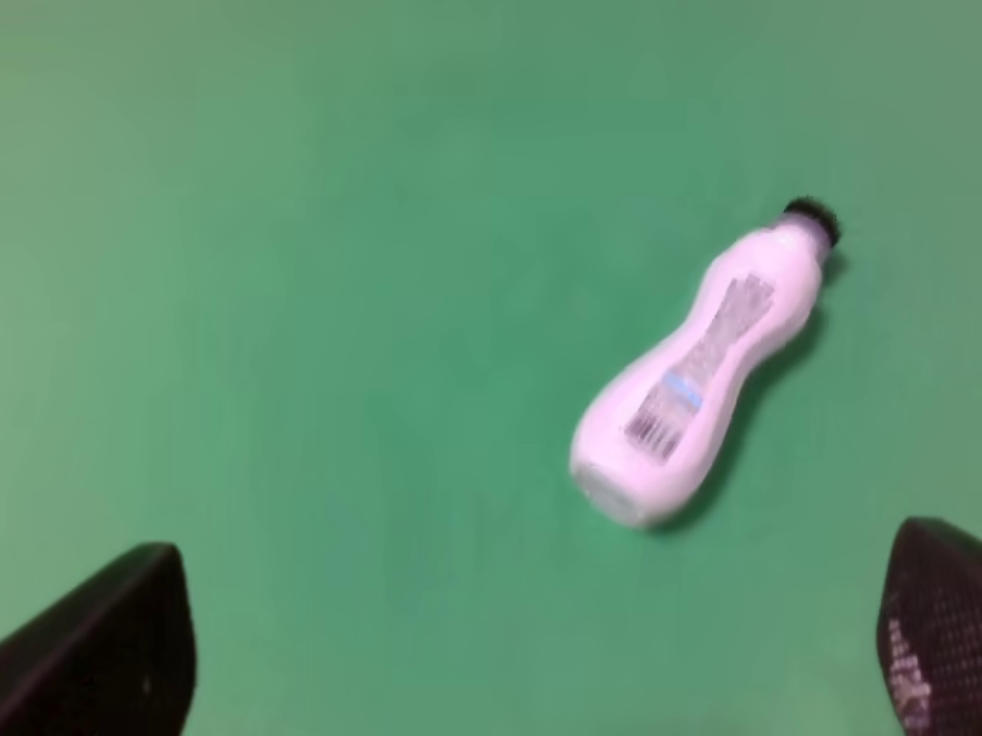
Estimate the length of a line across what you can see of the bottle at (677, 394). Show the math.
Actual size ~ 14.6 cm
Opposite edges: (601, 509), (809, 198)
Size in the image = sqrt((809 - 601)**2 + (509 - 198)**2) = 374 px
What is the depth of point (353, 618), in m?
0.328
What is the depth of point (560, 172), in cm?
39.8
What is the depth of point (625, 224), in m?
0.391
